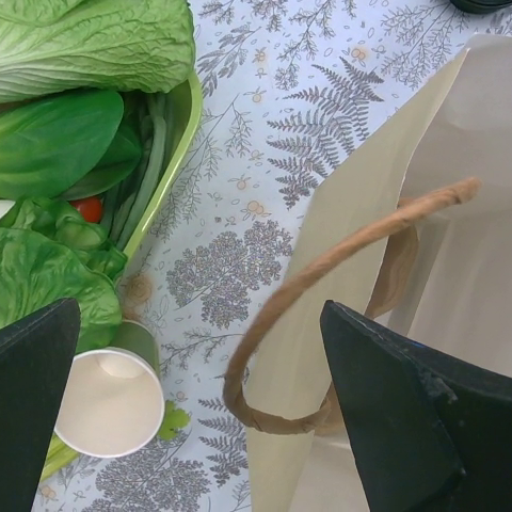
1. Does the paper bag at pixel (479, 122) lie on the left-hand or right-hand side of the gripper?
Right.
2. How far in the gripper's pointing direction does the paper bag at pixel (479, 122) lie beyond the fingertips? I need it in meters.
0.090 meters.
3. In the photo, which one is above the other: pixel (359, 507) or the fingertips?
The fingertips.
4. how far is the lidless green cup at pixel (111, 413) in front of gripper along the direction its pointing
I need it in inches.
1.8 inches.
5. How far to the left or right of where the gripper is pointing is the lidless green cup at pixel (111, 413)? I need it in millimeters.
78 millimeters left.
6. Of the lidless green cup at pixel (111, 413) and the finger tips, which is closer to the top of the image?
The finger tips.
